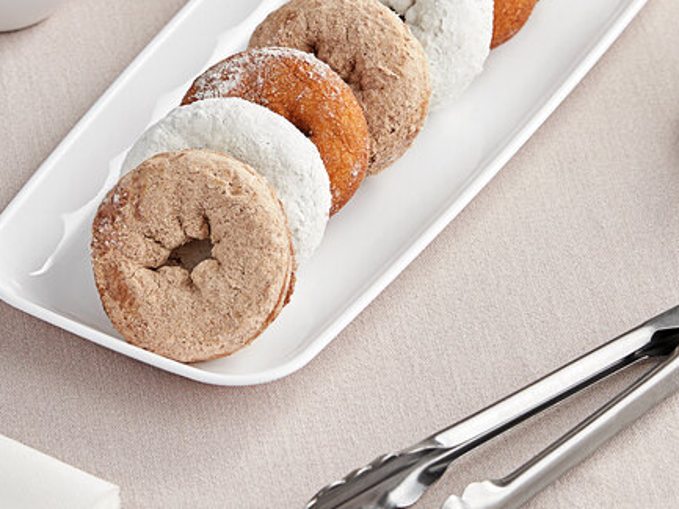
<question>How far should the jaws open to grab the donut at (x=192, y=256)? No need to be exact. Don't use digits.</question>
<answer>Three inches</answer>
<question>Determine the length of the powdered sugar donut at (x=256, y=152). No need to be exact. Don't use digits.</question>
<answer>Three inches</answer>
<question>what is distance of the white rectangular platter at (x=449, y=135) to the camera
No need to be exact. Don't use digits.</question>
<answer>Thirty-four inches</answer>
